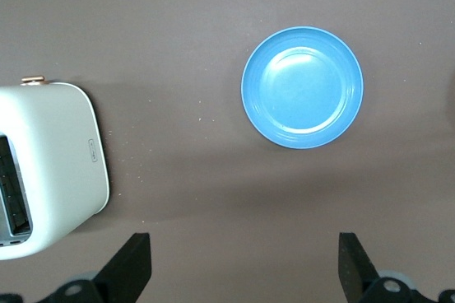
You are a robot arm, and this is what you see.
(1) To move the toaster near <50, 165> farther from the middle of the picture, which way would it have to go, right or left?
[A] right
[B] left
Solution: B
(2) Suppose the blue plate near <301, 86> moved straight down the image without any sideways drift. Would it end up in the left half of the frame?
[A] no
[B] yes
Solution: A
